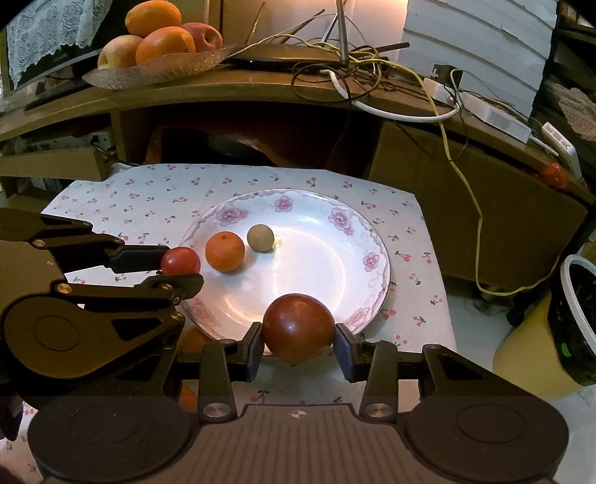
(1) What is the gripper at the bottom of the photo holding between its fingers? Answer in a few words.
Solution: A round reddish-brown fruit
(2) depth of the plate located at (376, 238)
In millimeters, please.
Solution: approximately 246 mm
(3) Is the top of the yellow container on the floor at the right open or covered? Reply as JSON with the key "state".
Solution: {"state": "open"}
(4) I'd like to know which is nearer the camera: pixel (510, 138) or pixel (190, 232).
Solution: pixel (190, 232)
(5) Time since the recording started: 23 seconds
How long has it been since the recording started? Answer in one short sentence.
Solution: It has been 23 seconds since the recording started.
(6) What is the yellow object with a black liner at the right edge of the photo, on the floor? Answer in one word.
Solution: Bin
